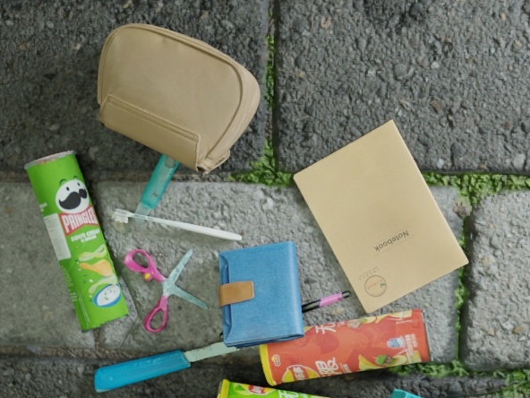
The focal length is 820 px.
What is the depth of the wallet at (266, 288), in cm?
106.4
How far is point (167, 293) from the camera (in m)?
1.117
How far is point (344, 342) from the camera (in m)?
1.028
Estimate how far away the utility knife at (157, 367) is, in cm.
113.8
